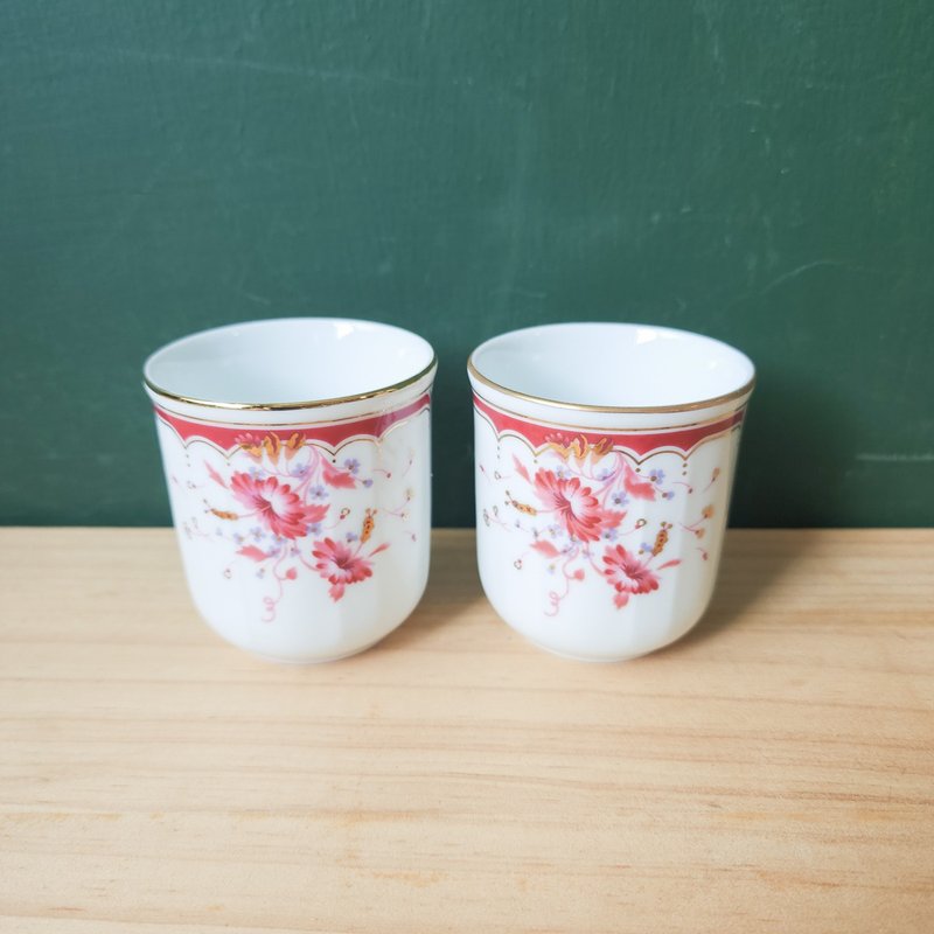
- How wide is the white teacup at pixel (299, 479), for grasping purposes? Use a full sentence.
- The white teacup at pixel (299, 479) measures 71 mm across.
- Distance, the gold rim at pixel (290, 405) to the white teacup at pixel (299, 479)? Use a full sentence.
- From the gold rim at pixel (290, 405) to the white teacup at pixel (299, 479) it is 21 mm.
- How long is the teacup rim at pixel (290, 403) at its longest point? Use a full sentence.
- Taking its longest dimension, the teacup rim at pixel (290, 403) measures about 78 mm.
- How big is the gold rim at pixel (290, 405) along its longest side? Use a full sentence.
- In real life, the gold rim at pixel (290, 405) is about 75 mm long.
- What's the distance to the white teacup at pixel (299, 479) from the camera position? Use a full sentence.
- From the viewpoint of this photo, the white teacup at pixel (299, 479) is 339 mm away.
